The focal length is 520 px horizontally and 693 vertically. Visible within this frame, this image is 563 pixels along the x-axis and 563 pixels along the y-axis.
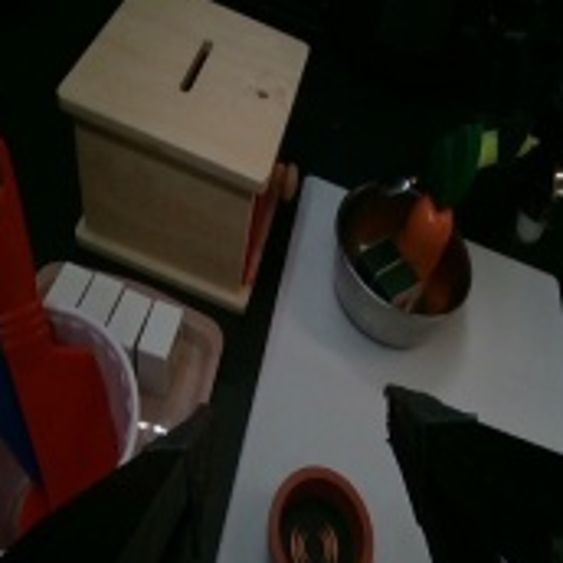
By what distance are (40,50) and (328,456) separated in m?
0.349

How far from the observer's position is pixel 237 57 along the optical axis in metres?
0.348

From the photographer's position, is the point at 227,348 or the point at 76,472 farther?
the point at 227,348

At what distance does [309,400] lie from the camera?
0.329 meters

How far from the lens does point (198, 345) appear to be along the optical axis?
332 millimetres

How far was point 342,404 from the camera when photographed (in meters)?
0.332

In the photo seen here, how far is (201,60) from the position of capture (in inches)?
13.85

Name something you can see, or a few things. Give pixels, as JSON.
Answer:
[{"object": "white board", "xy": [476, 410]}]

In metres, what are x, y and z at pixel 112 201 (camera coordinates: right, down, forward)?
(-0.108, -0.038, 0.336)

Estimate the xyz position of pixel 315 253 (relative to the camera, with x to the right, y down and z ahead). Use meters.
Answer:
(0.026, -0.015, 0.392)

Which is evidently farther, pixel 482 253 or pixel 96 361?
pixel 482 253

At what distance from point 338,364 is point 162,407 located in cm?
11.8

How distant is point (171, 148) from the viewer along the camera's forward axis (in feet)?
0.978

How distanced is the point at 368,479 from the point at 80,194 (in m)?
0.250

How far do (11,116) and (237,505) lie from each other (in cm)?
28.6

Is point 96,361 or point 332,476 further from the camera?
point 332,476

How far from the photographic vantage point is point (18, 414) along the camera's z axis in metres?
0.214

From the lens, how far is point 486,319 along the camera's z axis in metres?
0.391
